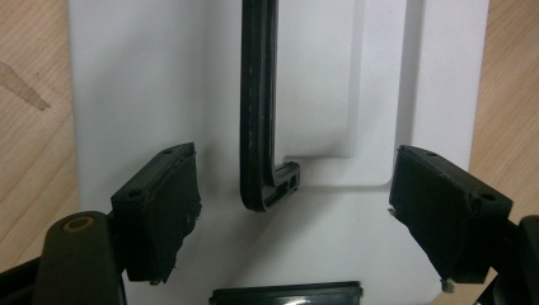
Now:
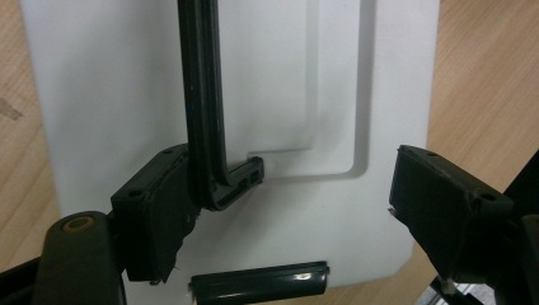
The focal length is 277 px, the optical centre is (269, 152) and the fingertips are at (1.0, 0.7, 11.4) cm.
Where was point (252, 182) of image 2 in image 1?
[291, 187]
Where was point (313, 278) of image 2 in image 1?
[345, 300]
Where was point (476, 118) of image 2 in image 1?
[514, 138]
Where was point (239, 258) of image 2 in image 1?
[267, 271]
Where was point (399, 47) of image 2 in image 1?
[445, 56]
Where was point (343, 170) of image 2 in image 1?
[382, 182]
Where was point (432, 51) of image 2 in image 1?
[478, 62]
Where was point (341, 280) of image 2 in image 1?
[374, 303]
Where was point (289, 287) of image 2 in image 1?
out of view
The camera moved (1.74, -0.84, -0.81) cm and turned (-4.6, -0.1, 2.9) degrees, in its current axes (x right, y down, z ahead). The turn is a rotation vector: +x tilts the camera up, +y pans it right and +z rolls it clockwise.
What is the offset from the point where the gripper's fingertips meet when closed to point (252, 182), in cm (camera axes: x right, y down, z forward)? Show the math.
Same point in image 1: (291, 187)
Lens distortion: small
With the camera's turn undone = (291, 187) rotated by (4.6, 0.1, -2.9) degrees = (293, 163)
Shift in x = 293 - 252 = 41 px
Pixels from centre = 293 - 269 = 24 px
Depth = (focal length * move right - pixels from centre * move ahead) / shift = (277 * 1.74 - 24 * (-0.81)) / 41 = (481.98 - (-19.44)) / 41 = 501.42 / 41 = 12.2 cm
Right of the camera = (x - centre x) * depth / focal length = (252 - 269) * 12.2 / 277 = -0.7 cm
Down from the camera = (y - centre y) * depth / focal length = (182 - 152) * 12.2 / 277 = 1.3 cm
Offset = (right, down, depth) - fingertips = (-0.7, 1.3, 12.2) - (1.0, 0.7, 11.4) = (-1.7, 0.6, 0.8) cm
Is that point where the fingertips would close? maybe
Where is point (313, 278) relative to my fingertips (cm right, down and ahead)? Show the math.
Same point in image 1: (345, 300)
Lens distortion: small
With the camera's turn undone = (345, 300) rotated by (4.6, 0.1, -2.9) degrees = (349, 269)
Shift in x = 349 - 313 = 36 px
Pixels from centre = 349 - 269 = 80 px
Depth = (focal length * move right - pixels from centre * move ahead) / shift = (277 * 1.74 - 80 * (-0.81)) / 36 = (481.98 - (-64.8)) / 36 = 546.78 / 36 = 15.2 cm
Right of the camera = (x - centre x) * depth / focal length = (313 - 269) * 15.2 / 277 = 2.4 cm
Down from the camera = (y - centre y) * depth / focal length = (278 - 152) * 15.2 / 277 = 6.9 cm
Offset = (right, down, depth) - fingertips = (2.4, 6.9, 15.2) - (1.0, 0.7, 11.4) = (1.4, 6.2, 3.8) cm
Is that point where the fingertips would close? no
